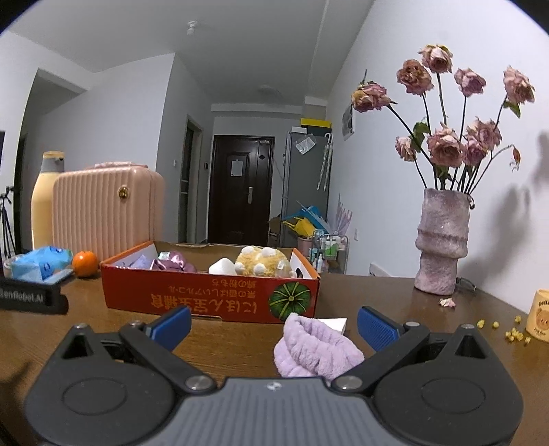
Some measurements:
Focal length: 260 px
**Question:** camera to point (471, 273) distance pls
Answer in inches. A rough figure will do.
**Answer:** approximately 23 inches

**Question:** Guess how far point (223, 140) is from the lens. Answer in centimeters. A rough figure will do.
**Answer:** approximately 446 centimeters

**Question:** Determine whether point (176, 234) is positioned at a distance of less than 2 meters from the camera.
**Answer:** nope

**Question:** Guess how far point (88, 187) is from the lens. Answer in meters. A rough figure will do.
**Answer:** approximately 0.46 meters

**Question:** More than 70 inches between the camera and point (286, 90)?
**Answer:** yep

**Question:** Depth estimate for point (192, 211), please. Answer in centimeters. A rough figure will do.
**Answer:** approximately 393 centimeters

